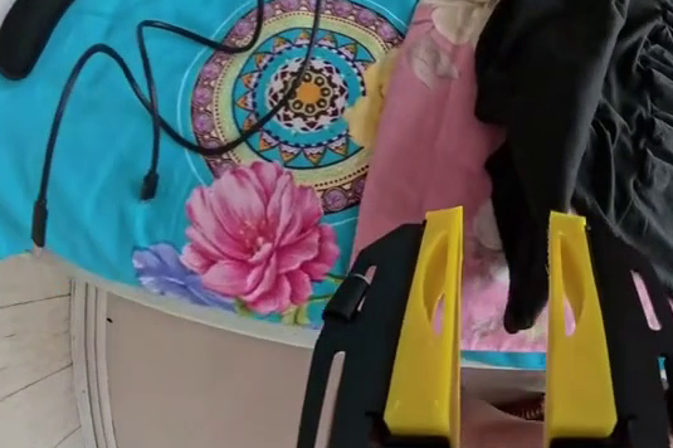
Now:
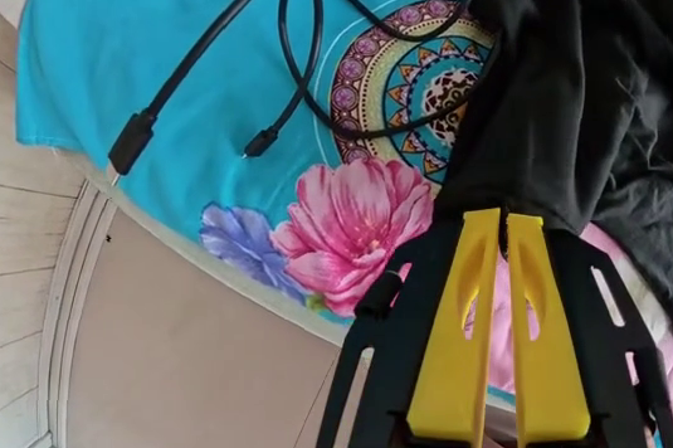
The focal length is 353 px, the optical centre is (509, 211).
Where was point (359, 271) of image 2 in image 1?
[257, 269]
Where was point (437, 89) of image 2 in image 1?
[277, 85]
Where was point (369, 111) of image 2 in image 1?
[224, 126]
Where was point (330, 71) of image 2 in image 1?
[186, 104]
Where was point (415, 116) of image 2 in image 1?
[262, 115]
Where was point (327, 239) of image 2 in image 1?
[222, 248]
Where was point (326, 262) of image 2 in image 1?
[228, 269]
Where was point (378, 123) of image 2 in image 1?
[234, 134]
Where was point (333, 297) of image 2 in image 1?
[248, 298]
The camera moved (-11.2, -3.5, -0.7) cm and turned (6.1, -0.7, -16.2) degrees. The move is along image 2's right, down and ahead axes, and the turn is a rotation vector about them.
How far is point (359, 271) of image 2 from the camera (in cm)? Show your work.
Match in image 1: (257, 269)
Lens distortion: too large to triangulate
Estimated depth ≈ 27.9 cm
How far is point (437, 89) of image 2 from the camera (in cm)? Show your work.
Match in image 1: (277, 85)
Lens distortion: too large to triangulate
Estimated depth ≈ 30.1 cm
